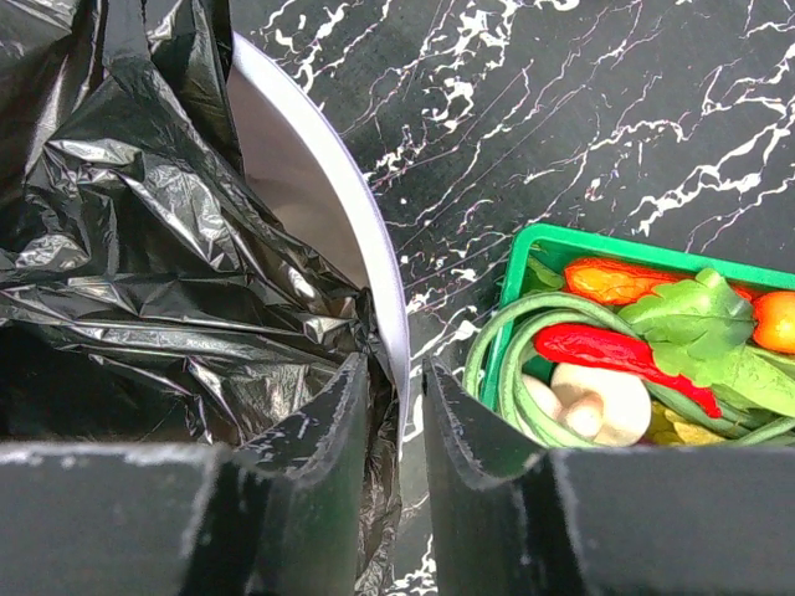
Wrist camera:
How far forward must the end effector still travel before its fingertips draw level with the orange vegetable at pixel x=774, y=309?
I'd say 139mm.
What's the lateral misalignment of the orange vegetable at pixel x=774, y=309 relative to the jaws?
272mm to the right to line up with the orange vegetable at pixel x=774, y=309.
